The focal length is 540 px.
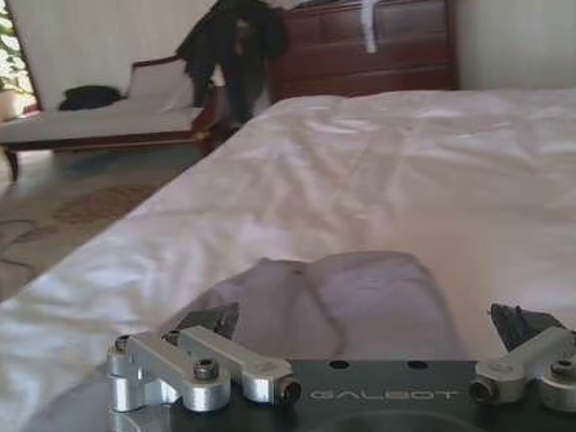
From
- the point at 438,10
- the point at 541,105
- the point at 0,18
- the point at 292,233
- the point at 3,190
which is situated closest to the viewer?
the point at 292,233

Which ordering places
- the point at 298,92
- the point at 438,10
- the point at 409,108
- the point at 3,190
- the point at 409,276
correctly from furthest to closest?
the point at 3,190 > the point at 298,92 > the point at 438,10 > the point at 409,108 > the point at 409,276

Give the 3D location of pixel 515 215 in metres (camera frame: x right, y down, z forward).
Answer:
(0.334, -0.001, 0.761)

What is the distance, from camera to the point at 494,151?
3.482 ft

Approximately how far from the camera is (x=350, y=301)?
49.1 centimetres

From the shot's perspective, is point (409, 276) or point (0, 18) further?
point (0, 18)

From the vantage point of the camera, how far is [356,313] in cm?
47.6

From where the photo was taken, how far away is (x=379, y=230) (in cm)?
79.7

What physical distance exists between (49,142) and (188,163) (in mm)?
933

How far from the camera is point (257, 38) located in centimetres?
312.4

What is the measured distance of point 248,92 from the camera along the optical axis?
10.449 ft

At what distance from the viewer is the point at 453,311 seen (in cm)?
60.1

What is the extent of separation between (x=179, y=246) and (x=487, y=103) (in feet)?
3.228

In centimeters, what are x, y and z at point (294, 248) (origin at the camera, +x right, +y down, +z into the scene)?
(1.1, 4.5, 77.3)

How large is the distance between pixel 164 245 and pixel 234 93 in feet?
7.609

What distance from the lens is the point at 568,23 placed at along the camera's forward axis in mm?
3071

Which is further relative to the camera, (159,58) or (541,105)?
(159,58)

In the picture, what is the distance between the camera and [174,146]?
13.323ft

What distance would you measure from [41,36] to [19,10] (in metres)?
0.243

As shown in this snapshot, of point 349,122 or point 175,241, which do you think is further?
point 349,122

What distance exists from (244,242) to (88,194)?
9.102 feet

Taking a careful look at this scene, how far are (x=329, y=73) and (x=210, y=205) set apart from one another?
2.372 metres

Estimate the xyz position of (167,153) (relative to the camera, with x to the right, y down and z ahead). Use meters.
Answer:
(-0.862, -0.453, 3.953)
